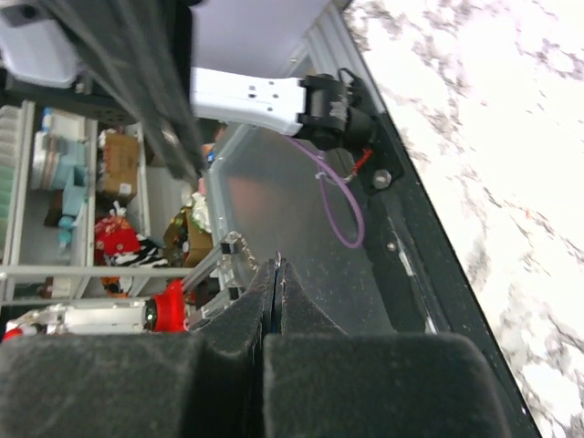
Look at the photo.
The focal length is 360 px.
The camera sees pixel <396, 188> at a depth of 52.0 cm.
The additional distance from the camera to pixel <20, 271>, beyond pixel <498, 305>, is 123.2 cm.
Pixel <34, 249> is at a depth of 201.9 cm.
